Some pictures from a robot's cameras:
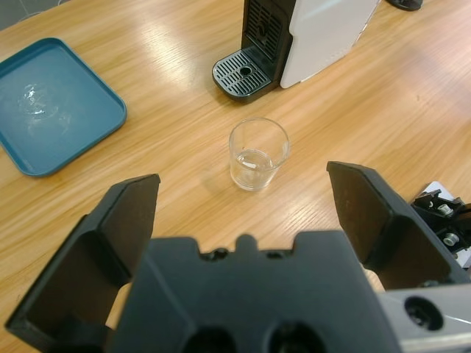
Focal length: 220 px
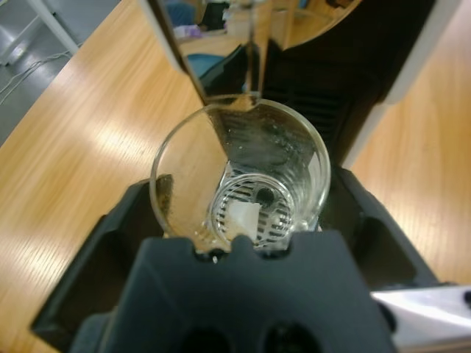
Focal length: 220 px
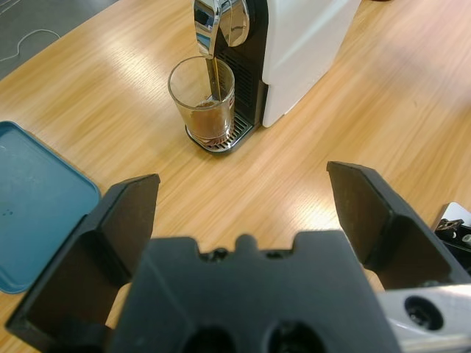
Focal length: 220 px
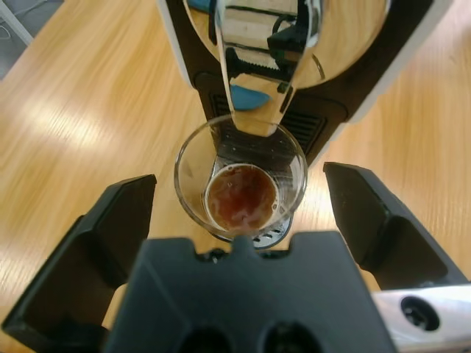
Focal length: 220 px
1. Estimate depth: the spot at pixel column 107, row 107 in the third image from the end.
Along the camera's viewing axis, the spot at pixel column 107, row 107 in the third image from the end is 0.276m out.
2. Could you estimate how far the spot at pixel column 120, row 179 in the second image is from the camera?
Looking through the camera, the spot at pixel column 120, row 179 in the second image is about 0.230m away.
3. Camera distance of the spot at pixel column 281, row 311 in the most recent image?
The camera depth at the spot at pixel column 281, row 311 in the most recent image is 0.043m.
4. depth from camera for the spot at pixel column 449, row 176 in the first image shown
Measured from the camera, the spot at pixel column 449, row 176 in the first image shown is 0.359m away.
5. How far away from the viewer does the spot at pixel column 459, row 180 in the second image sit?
The spot at pixel column 459, row 180 in the second image lies at roughly 0.173m from the camera.
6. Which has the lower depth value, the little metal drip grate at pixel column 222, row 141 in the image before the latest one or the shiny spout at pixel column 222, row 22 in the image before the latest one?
From the camera's viewpoint, the closer of the little metal drip grate at pixel column 222, row 141 in the image before the latest one and the shiny spout at pixel column 222, row 22 in the image before the latest one is the shiny spout.
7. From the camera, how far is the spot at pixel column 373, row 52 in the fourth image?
The camera is separated from the spot at pixel column 373, row 52 in the fourth image by 0.079m.
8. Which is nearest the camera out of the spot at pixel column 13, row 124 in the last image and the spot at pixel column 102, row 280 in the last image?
Comparing how far the spot at pixel column 13, row 124 in the last image and the spot at pixel column 102, row 280 in the last image are from the camera, the nearer is the spot at pixel column 102, row 280 in the last image.
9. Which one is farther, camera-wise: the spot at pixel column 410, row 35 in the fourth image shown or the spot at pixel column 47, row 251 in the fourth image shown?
Between the spot at pixel column 410, row 35 in the fourth image shown and the spot at pixel column 47, row 251 in the fourth image shown, the object deeper in the scene is the spot at pixel column 47, row 251 in the fourth image shown.
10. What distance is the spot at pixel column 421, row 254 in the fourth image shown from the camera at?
The depth of the spot at pixel column 421, row 254 in the fourth image shown is 0.065m.
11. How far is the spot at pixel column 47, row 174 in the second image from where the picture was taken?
The spot at pixel column 47, row 174 in the second image has a depth from the camera of 0.251m.
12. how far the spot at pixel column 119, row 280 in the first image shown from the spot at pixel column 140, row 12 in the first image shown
Between the spot at pixel column 119, row 280 in the first image shown and the spot at pixel column 140, row 12 in the first image shown, the distance is 0.527m.
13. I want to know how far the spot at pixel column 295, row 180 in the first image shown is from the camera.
From where the picture was taken, the spot at pixel column 295, row 180 in the first image shown is about 0.334m away.
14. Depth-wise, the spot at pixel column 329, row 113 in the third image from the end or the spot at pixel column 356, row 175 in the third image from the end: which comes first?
Between the spot at pixel column 356, row 175 in the third image from the end and the spot at pixel column 329, row 113 in the third image from the end, the nearer to the camera turns out to be the spot at pixel column 329, row 113 in the third image from the end.
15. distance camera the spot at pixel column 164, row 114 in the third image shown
Seen from the camera, the spot at pixel column 164, row 114 in the third image shown lies at a depth of 0.352m.
